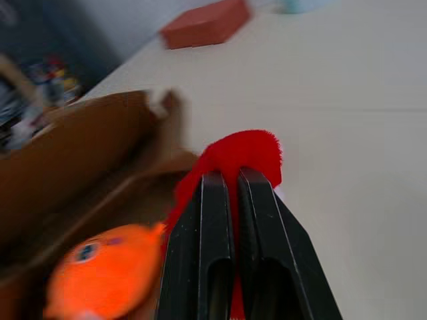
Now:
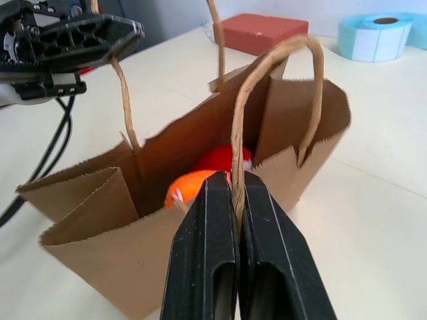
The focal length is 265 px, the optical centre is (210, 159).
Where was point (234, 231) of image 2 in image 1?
on the gripper
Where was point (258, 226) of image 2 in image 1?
on the gripper
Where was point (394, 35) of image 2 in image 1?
out of view
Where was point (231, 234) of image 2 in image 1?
on the gripper
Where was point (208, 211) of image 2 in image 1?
on the gripper
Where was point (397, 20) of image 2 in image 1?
out of view
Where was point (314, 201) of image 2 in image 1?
hidden
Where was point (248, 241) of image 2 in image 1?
on the gripper
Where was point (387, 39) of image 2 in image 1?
out of view
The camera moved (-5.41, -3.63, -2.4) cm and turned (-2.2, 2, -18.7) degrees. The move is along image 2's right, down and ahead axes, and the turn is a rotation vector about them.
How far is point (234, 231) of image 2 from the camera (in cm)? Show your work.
Match in image 1: it moves with the camera, so can't triangulate
Depth by eye ≈ 6.2 cm
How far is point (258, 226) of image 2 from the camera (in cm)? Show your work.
Match in image 1: it moves with the camera, so can't triangulate
Depth by eye ≈ 6.3 cm
